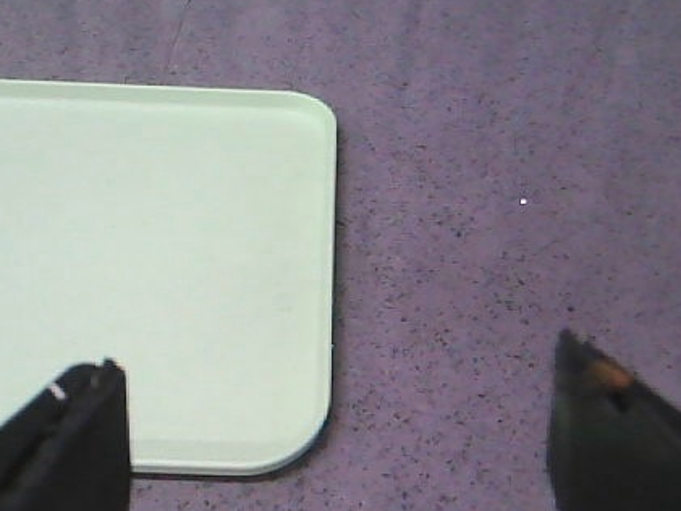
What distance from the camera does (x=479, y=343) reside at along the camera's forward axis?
378 millimetres

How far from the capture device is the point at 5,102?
0.495 meters

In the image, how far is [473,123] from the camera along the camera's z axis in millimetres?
505

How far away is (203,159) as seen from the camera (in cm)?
46.5

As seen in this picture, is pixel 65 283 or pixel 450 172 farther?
pixel 450 172

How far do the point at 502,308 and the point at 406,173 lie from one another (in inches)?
4.34

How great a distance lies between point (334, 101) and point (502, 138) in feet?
0.364

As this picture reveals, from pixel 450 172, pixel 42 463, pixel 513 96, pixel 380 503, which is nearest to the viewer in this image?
pixel 42 463

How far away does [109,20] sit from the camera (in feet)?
1.910

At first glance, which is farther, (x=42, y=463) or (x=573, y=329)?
(x=573, y=329)

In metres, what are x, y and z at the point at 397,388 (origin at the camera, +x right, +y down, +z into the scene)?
(0.025, 0.059, 0.358)

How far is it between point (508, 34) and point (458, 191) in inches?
7.60

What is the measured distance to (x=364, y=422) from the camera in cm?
34.5

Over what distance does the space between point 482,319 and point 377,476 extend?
0.326ft

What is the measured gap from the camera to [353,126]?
19.59 inches

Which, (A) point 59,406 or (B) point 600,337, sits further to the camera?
(B) point 600,337

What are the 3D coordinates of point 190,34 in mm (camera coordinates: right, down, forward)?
(-110, -162, 573)

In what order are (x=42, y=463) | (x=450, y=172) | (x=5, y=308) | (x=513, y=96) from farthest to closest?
(x=513, y=96)
(x=450, y=172)
(x=5, y=308)
(x=42, y=463)

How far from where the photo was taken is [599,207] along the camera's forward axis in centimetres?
45.0

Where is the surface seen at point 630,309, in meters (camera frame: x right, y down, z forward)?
(0.141, 0.026, 0.397)

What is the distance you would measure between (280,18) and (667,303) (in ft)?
1.143

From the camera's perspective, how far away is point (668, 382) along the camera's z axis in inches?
14.47

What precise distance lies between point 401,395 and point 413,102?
23.0 centimetres
